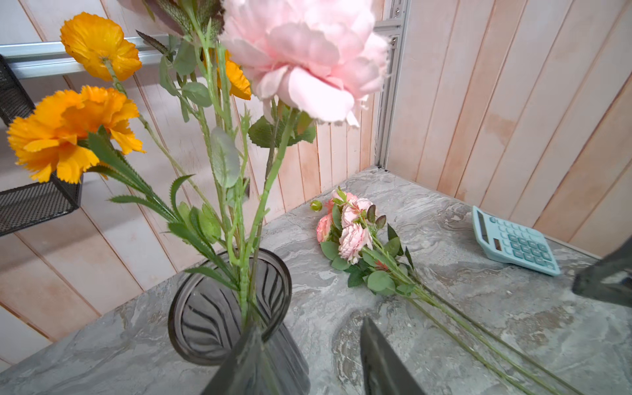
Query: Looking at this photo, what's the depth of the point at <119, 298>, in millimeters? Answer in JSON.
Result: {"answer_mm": 416}
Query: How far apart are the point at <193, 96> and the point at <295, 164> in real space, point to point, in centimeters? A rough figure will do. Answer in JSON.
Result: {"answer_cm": 40}
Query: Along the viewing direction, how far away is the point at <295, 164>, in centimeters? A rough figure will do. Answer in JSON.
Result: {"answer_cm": 57}
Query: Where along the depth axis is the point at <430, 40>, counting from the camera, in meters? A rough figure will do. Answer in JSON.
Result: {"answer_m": 0.56}
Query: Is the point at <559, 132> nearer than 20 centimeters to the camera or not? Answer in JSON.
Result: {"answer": false}
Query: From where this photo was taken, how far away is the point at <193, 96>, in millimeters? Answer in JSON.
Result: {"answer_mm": 183}
